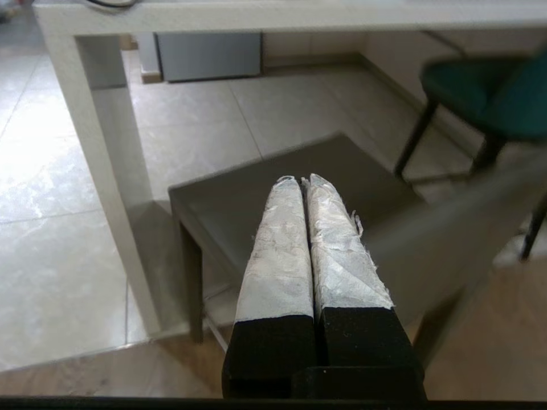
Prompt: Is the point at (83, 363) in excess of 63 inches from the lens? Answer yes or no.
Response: No.

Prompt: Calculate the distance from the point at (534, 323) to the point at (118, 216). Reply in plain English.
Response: About 48.7 inches.

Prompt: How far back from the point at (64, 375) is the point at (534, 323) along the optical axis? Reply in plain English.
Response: Something like 7.8 inches.

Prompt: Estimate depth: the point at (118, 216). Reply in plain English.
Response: The camera is 28.8 inches from the point at (118, 216).

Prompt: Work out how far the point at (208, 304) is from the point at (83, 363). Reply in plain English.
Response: About 14.5 inches.

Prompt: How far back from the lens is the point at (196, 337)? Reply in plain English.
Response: The camera is 40.0 inches from the point at (196, 337).

